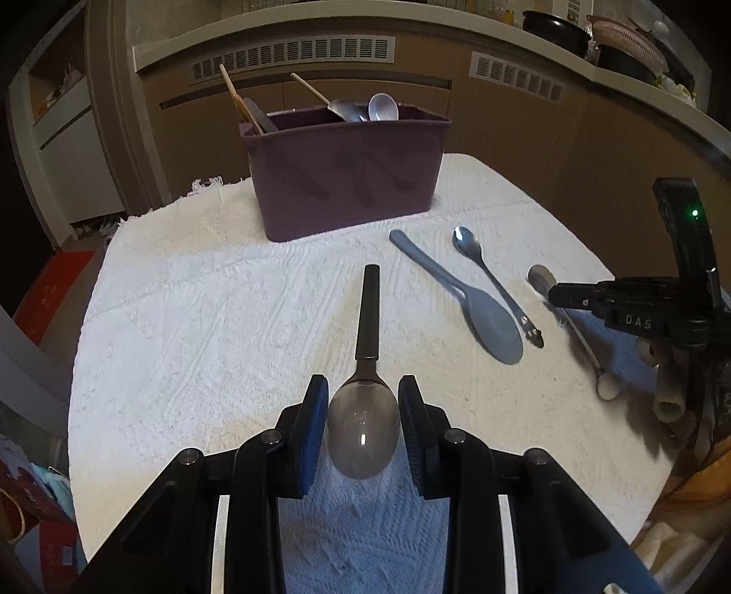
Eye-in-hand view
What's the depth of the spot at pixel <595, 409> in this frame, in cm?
15.2 centimeters
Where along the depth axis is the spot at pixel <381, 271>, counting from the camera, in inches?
9.0 inches
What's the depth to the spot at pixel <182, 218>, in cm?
27.3 centimeters
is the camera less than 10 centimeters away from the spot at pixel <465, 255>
No
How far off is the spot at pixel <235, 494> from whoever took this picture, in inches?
2.0 inches
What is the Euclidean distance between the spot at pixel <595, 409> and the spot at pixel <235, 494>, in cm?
23.3 centimeters
